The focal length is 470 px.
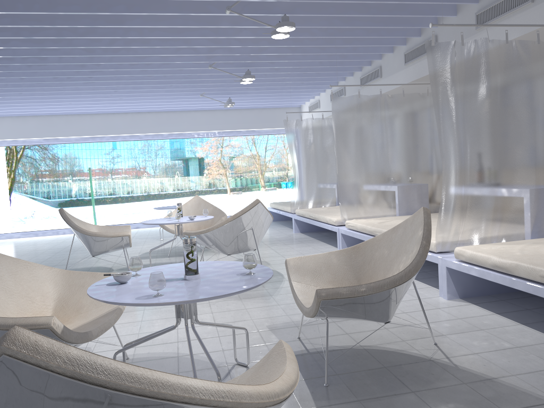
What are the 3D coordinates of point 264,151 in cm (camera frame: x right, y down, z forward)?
(-20, -138, 1226)

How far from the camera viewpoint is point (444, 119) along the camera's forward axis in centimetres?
342

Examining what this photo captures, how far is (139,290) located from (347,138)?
4.03 m

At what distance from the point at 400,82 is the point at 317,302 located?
4.60 metres

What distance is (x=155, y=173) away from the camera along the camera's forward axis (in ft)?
38.5

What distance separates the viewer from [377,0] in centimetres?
418

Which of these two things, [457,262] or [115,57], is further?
[115,57]

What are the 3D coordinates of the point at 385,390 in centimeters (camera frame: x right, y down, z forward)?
(50, 82, 208)

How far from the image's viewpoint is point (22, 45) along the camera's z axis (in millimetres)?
4890

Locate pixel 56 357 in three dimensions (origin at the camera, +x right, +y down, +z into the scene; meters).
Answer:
(-0.35, 0.25, 0.77)

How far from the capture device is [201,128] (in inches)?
400

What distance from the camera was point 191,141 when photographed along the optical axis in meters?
11.9

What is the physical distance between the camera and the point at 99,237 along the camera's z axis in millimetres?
4902

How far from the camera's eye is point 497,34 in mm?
4169

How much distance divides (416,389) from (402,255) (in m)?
0.69

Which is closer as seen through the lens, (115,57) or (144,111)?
(115,57)

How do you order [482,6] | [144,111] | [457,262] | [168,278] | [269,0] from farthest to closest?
[144,111] → [482,6] → [269,0] → [457,262] → [168,278]

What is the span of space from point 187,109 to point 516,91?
7.58m

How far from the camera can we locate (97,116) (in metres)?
9.72

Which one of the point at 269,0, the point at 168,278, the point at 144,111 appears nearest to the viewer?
the point at 168,278

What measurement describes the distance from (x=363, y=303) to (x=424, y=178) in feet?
13.4

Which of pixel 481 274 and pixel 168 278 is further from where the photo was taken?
pixel 481 274

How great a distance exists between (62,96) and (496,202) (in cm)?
704
